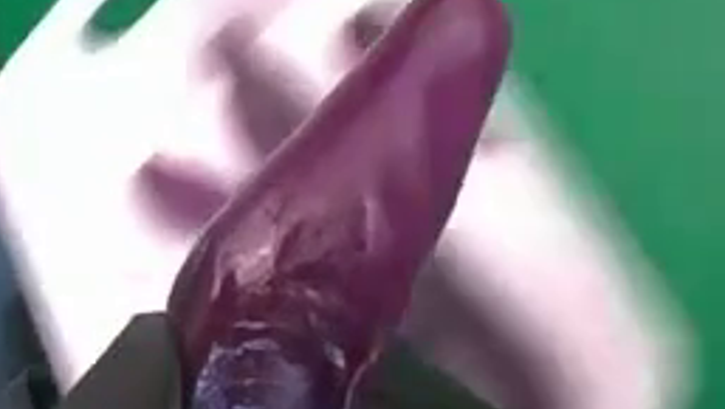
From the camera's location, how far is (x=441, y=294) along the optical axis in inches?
11.38

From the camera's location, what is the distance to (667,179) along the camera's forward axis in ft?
0.857

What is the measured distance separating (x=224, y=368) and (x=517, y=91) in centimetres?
20.4

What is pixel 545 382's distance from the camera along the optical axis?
0.269 m

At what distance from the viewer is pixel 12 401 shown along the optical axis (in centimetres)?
33.6

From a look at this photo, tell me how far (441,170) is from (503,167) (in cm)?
18.3

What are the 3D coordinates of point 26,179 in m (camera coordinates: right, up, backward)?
(-0.111, 0.008, -0.289)

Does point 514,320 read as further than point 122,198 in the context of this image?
No

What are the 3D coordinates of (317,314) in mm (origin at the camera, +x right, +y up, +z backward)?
(-5, -12, -97)

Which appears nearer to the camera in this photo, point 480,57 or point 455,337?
point 480,57

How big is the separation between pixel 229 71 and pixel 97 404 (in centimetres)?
26.3

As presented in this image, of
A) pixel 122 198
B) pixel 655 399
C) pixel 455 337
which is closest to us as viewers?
pixel 655 399

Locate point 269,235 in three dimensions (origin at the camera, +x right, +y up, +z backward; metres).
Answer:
(-0.010, -0.003, -0.098)

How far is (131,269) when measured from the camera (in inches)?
11.85

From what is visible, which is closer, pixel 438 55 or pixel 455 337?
pixel 438 55

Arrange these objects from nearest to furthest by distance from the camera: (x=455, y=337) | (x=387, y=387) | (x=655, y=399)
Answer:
(x=387, y=387)
(x=655, y=399)
(x=455, y=337)

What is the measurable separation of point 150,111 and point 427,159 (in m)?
0.245

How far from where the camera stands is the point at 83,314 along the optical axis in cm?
27.3

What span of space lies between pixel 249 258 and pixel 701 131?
0.189m

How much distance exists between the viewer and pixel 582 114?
0.274 m

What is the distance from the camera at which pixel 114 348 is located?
0.091m

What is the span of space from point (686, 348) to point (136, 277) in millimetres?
164

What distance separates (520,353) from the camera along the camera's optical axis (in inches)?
10.79
